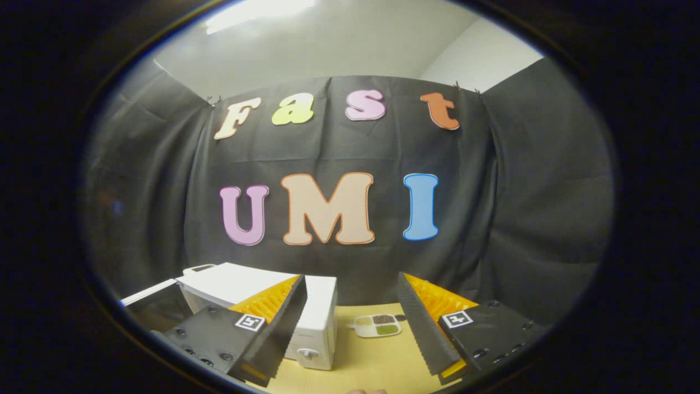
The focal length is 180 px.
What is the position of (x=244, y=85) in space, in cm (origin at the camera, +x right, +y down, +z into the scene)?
(-84.4, -101.6, 93.7)

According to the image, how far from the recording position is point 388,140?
73.8 centimetres

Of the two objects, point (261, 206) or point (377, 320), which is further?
point (261, 206)

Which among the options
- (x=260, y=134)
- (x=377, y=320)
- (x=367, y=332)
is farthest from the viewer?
(x=260, y=134)

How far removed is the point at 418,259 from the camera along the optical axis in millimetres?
672

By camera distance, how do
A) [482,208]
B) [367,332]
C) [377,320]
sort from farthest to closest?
[482,208] → [377,320] → [367,332]

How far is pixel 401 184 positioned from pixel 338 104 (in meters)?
0.552

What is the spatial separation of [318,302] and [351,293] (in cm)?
38.7

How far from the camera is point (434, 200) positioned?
695 mm

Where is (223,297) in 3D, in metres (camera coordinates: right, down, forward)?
(-0.288, 0.253, 0.255)

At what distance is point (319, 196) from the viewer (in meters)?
0.708

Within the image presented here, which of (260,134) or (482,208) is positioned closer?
(482,208)

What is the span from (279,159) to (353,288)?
2.344 feet

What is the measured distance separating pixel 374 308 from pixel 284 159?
0.845 metres

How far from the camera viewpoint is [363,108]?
2.562 ft

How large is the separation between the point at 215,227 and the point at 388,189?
880 millimetres

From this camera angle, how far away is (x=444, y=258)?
26.21 inches

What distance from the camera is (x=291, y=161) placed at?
735 mm

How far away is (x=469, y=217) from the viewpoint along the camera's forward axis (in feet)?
2.195

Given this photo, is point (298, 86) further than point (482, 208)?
Yes

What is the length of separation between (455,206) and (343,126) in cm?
64.7

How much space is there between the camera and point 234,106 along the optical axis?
829 millimetres

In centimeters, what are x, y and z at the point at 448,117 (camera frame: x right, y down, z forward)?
(51.0, -47.5, 73.5)
